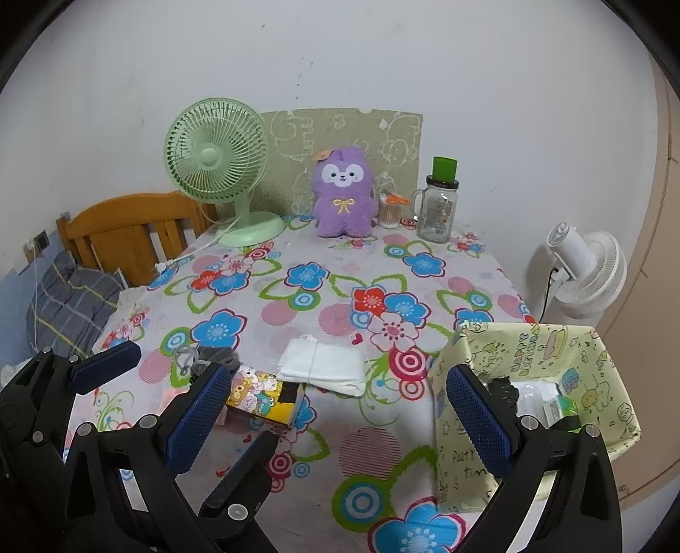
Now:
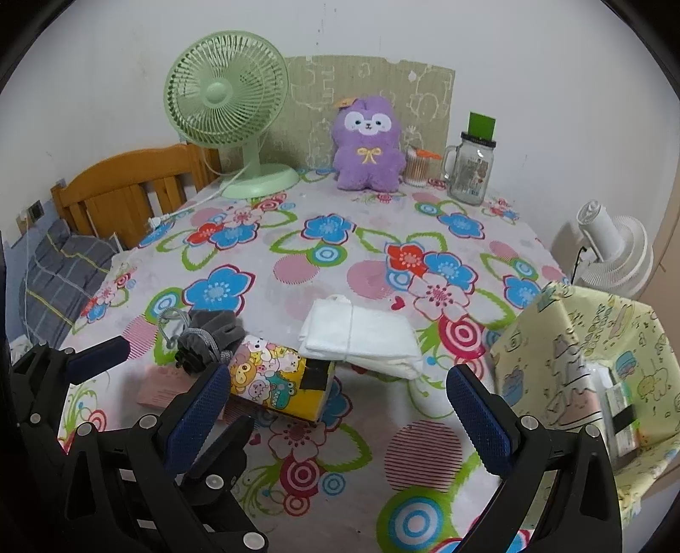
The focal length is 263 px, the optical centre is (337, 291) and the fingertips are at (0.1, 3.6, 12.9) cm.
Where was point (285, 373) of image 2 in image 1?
[267, 391]
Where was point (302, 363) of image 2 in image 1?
[280, 385]
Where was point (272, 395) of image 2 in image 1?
[258, 406]
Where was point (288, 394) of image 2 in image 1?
[269, 405]
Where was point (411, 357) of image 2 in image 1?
[356, 380]
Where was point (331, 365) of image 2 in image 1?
[300, 386]
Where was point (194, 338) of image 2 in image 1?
[203, 367]
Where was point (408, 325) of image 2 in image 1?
[359, 356]
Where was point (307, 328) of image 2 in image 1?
[283, 360]
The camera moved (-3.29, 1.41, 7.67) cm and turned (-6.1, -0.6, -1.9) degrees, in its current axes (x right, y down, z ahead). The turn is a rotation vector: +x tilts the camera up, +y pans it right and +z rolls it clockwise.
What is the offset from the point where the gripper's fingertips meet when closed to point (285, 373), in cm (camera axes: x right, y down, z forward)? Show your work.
Match in image 1: (267, 391)
Lens distortion: too large to triangulate
Estimated depth ≈ 17.6 cm
Right of the camera ≈ -3.7 cm
Down from the camera ≈ 5.7 cm
Offset = (right, down, depth) − fingertips = (-3.7, 5.7, 17.6) − (0.1, 3.6, 12.9) = (-3.8, 2.1, 4.7) cm
Between the fingers? no
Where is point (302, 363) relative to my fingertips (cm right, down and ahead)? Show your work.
Match in image 1: (280, 385)
Lens distortion: too large to triangulate
Estimated depth ≈ 18.1 cm
Right of the camera ≈ -2.5 cm
Down from the camera ≈ 5.1 cm
Offset = (right, down, depth) − fingertips = (-2.5, 5.1, 18.1) − (0.1, 3.6, 12.9) = (-2.6, 1.5, 5.2) cm
Between the fingers? no
